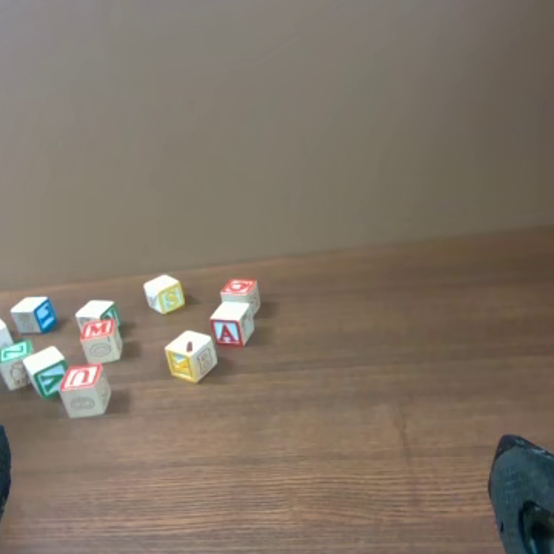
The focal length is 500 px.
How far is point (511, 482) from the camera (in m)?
0.088
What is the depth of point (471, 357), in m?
0.397
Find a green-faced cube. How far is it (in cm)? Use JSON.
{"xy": [45, 363], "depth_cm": 43.1}
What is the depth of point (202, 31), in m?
0.523
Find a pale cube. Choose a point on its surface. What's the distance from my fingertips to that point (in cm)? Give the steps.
Where the fingertips would meet: at (249, 459), depth ≈ 9.5 cm
Pale cube: at (191, 359), depth ≈ 41.4 cm
Ahead = object depth − fingertip depth = 41.4 − 9.5 = 31.9 cm
Right of the fingertips ≈ -4.9 cm
Down from the fingertips ≈ 3.4 cm
Total distance = √(ahead² + right² + down²) = √(31.9² + (-4.9)² + 3.4²) = 32.5 cm
